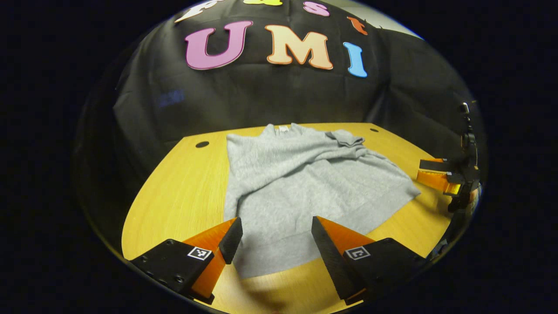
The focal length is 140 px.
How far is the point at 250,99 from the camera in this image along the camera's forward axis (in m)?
0.548

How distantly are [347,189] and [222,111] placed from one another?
58.8 cm

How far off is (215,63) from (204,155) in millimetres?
445

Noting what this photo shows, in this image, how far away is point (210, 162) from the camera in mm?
350

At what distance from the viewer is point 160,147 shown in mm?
547

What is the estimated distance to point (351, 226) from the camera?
155 mm

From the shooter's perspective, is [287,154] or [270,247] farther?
[287,154]

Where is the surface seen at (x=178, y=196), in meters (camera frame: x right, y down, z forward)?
(-0.208, 0.085, 0.227)

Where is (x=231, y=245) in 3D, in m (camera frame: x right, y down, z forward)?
(-0.040, 0.083, 0.093)

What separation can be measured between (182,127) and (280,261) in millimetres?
708

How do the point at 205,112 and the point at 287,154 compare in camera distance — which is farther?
the point at 205,112

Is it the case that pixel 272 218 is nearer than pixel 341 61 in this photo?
Yes

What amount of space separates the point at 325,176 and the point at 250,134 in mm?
385

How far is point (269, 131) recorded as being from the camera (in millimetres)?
500

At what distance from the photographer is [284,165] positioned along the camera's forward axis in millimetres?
275

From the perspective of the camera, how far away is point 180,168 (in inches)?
12.70

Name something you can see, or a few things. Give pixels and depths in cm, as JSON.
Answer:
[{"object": "wooden table", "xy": [183, 192], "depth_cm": 24.0}, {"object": "grey sweatshirt", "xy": [305, 183], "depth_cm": 24.8}]

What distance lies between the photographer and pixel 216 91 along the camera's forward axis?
493mm
